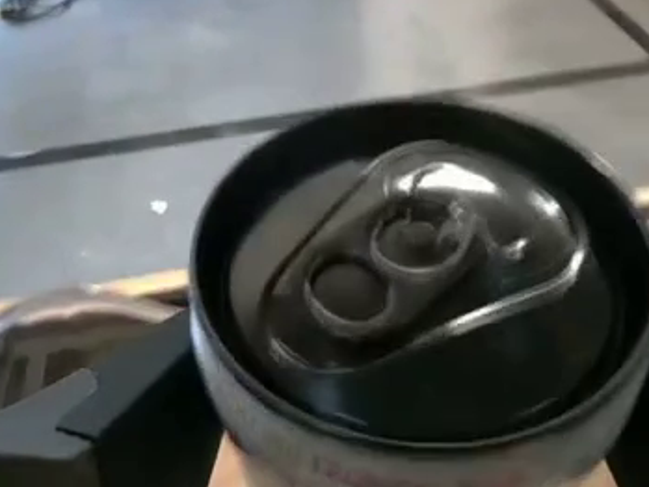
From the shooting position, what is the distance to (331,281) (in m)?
0.080

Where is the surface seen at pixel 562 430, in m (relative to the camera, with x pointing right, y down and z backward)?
(0.027, 0.021, -0.066)

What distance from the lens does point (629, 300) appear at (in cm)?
7.6

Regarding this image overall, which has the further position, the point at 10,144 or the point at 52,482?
the point at 10,144

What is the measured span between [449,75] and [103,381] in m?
1.937

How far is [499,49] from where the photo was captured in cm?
196.2

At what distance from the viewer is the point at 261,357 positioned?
0.077 m

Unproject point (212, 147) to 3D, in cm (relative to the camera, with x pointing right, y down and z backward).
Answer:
(-31.2, -27.1, -171.3)

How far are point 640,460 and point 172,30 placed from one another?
233.1 cm

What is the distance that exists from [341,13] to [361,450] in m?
2.294

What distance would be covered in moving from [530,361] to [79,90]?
2115mm

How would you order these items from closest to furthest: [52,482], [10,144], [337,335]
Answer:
1. [52,482]
2. [337,335]
3. [10,144]

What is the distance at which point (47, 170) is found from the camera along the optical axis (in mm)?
1703

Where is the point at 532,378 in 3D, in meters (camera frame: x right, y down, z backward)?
(0.025, 0.016, -0.071)

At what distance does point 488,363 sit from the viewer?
7.2 centimetres

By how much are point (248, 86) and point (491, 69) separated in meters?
0.782

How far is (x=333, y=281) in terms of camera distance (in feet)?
0.262

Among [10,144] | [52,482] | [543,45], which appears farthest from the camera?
[543,45]

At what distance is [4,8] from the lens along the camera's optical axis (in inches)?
91.89

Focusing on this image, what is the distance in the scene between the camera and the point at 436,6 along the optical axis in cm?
218.7

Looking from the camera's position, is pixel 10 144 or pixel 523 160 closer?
pixel 523 160
